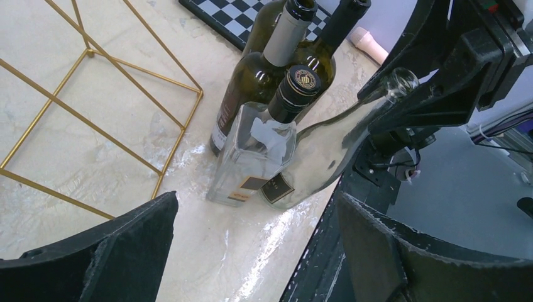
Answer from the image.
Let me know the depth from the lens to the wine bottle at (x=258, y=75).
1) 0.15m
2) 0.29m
2
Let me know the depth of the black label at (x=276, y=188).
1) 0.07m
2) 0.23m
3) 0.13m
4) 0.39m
4
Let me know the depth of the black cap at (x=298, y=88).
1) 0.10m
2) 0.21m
2
